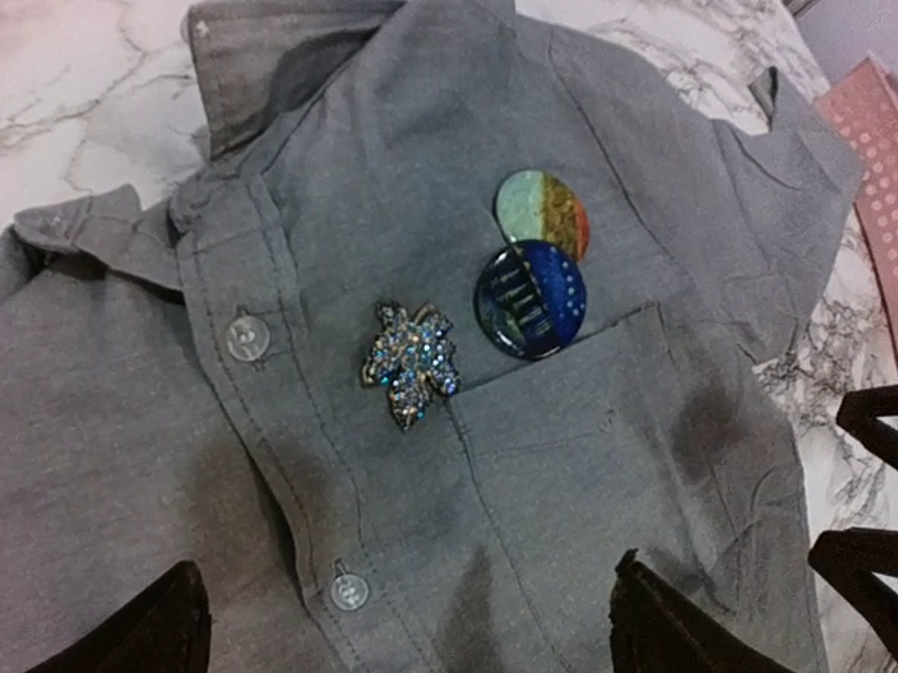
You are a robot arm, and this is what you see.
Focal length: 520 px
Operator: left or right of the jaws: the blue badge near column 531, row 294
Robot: right
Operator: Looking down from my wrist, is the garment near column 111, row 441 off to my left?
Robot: yep
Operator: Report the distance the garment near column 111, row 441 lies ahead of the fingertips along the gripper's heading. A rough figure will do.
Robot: 3 cm
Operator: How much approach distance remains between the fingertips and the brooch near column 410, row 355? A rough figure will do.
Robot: 8 cm
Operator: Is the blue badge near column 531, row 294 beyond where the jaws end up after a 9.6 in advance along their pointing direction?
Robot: nope
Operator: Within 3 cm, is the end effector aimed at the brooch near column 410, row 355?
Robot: yep
